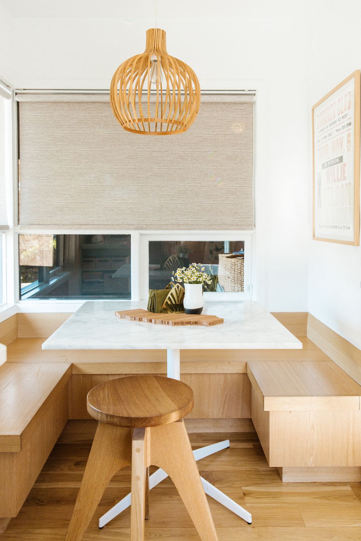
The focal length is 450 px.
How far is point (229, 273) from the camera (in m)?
3.152
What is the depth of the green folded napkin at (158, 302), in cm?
225.8
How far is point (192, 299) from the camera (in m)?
2.174
